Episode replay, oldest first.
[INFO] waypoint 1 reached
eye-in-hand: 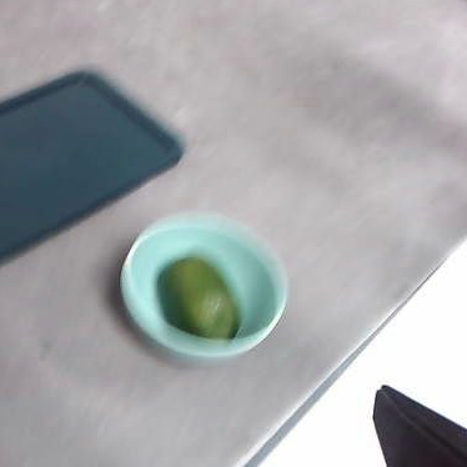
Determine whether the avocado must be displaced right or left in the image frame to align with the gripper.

Left.

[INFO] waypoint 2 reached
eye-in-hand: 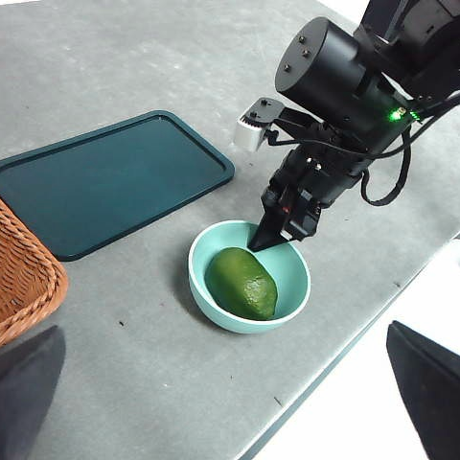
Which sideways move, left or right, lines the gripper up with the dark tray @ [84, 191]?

Left.

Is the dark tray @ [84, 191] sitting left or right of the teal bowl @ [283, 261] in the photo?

Left.

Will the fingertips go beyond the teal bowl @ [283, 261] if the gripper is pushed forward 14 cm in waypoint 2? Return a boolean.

False

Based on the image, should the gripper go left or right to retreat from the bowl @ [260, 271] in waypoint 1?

Left.

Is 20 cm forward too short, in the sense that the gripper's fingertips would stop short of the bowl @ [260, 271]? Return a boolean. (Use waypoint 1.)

True

